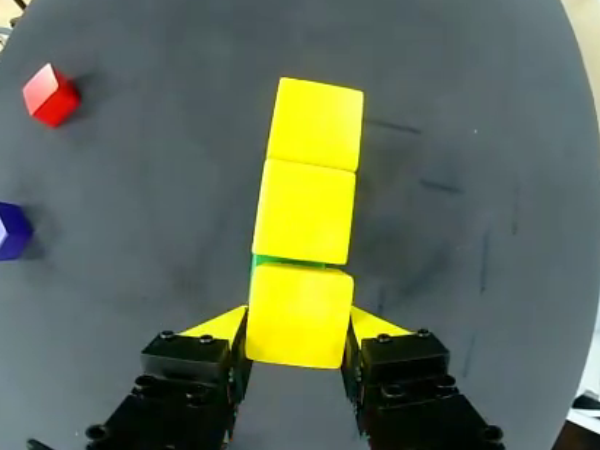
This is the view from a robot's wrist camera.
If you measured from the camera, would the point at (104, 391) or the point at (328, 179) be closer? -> point at (328, 179)
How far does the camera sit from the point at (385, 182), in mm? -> 189
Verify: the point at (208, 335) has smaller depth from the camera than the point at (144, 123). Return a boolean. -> True
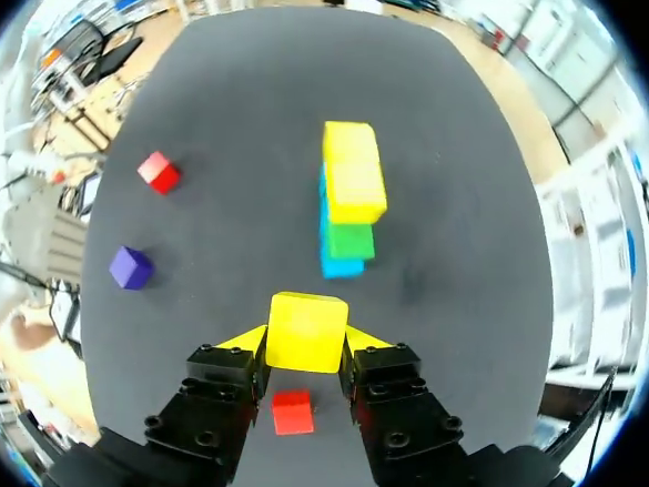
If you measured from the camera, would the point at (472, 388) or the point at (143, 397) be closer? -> point at (143, 397)
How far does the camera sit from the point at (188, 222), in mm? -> 203
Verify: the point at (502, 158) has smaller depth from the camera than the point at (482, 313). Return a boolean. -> False
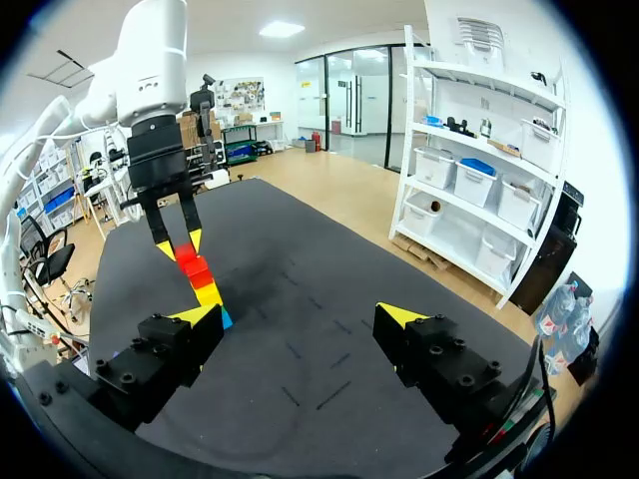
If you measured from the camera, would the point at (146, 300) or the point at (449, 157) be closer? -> point at (146, 300)
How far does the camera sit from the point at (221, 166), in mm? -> 3312
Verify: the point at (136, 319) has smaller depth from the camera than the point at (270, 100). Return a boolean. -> True
